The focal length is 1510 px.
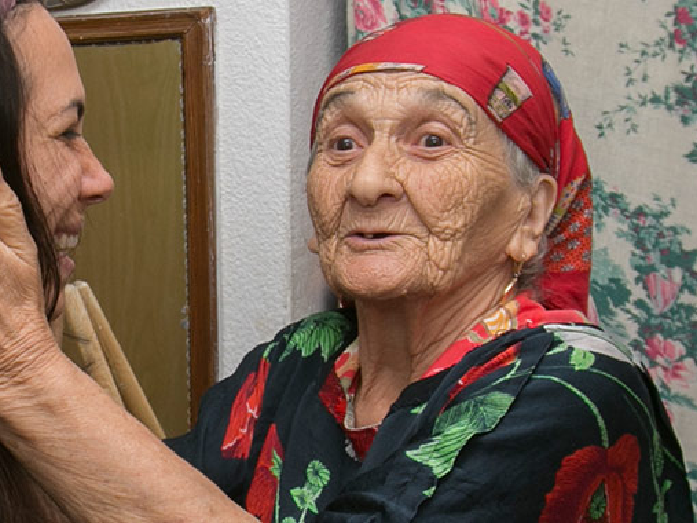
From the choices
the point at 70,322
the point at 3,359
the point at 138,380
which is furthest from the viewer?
the point at 138,380

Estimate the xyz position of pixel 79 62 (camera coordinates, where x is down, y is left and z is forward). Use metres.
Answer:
(-0.28, 0.38, 2.08)

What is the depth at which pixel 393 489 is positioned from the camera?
3.95 feet

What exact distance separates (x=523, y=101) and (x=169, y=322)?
83 cm

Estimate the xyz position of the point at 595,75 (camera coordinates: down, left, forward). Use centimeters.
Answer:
(-24, -31, 193)

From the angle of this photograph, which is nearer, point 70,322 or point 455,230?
point 455,230

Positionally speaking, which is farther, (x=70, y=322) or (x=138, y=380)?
(x=138, y=380)

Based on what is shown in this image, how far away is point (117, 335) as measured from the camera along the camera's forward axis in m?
2.13

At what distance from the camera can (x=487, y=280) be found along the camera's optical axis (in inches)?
55.9

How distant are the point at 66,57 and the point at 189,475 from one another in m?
0.34

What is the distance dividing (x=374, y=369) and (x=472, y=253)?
0.18 meters

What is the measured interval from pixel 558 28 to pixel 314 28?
0.31 metres

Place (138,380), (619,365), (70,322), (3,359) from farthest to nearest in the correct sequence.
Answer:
1. (138,380)
2. (70,322)
3. (619,365)
4. (3,359)

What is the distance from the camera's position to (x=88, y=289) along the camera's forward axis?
1885mm

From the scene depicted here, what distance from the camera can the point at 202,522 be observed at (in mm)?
1173

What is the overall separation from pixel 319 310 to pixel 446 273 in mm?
760

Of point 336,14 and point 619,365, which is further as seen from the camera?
point 336,14

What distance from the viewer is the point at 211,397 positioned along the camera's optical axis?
169cm

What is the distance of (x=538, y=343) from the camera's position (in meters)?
1.31

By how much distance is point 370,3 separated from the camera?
1.93 metres

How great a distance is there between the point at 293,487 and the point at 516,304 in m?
0.27

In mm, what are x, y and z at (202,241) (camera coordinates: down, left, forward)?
(-27, 199, 2032)

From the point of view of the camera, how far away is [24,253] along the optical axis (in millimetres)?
1083
